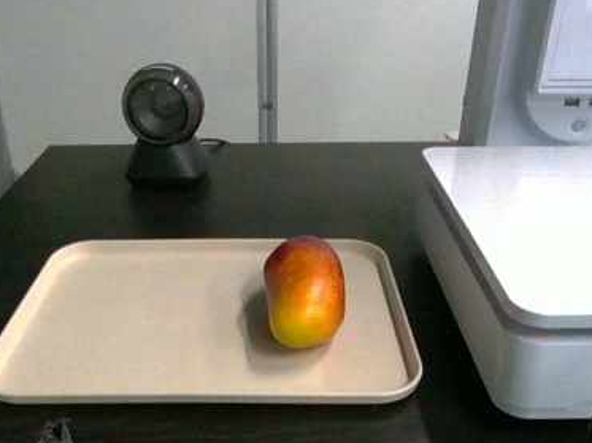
<question>Check whether the width of the dark red mango is under 4cm. Answer yes or no.</question>
<answer>No</answer>
<question>Depth to the flat beige tray, please. (in centimetres) Reply in plain English.</question>
<answer>The distance from the camera to the flat beige tray comes out to 49.9cm.</answer>
<question>camera to the round black scanner distance pls
(in centimetres) Reply in plain English.</question>
<answer>The z-distance from the camera to the round black scanner is 72.2cm.</answer>
<question>Quick one: depth of the dark red mango in centimetres? Reply in plain English.</question>
<answer>The distance from the camera to the dark red mango comes out to 44.5cm.</answer>
